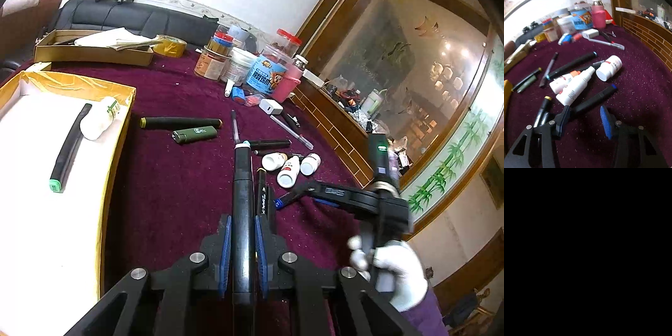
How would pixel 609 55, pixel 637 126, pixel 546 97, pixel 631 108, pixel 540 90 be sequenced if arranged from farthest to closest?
pixel 609 55 > pixel 540 90 > pixel 546 97 > pixel 631 108 > pixel 637 126

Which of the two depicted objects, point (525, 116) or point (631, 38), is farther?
point (631, 38)

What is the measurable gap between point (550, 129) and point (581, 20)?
1.317 feet

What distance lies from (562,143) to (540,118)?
62 millimetres

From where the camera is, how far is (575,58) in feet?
0.73

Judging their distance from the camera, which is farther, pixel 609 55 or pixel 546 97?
pixel 609 55

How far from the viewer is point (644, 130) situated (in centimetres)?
5.5

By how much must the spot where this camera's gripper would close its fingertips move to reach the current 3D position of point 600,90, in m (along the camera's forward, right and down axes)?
(0.028, 0.029, -0.030)

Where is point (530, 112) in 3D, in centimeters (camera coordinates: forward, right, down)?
(14.4, -13.8, 6.6)

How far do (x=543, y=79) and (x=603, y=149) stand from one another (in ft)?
0.67

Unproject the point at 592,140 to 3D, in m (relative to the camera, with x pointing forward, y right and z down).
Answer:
(0.104, 0.008, 0.090)

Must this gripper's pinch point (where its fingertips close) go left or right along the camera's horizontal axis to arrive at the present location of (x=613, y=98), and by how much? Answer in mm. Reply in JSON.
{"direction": "right", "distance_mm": 52}

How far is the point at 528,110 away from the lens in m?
0.15

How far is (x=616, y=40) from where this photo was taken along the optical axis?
25.9 centimetres

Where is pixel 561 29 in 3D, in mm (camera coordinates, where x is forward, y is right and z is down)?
(327, -134, -284)

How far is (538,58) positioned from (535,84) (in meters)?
0.15

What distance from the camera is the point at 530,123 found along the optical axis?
0.13 meters

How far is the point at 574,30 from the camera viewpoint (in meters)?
0.35

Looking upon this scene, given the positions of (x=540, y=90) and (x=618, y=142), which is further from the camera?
(x=540, y=90)

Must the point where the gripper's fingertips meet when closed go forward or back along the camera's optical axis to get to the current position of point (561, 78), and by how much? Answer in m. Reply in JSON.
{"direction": "forward", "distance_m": 0.025}

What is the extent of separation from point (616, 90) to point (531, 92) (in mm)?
210

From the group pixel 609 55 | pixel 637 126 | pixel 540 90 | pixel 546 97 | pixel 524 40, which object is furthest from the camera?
pixel 524 40

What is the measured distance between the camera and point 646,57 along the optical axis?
0.18 meters

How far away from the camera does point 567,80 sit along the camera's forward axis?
15.2 cm

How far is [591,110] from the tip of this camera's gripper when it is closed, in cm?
1.5

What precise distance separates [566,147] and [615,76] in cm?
17.2

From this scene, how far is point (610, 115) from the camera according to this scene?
90 millimetres
